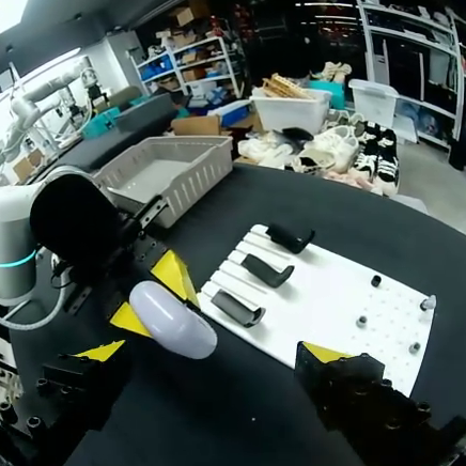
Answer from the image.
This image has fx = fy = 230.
max dimension of the case located at (173,320)	58 millimeters
the case located at (173,320) z distance from camera	112 millimeters
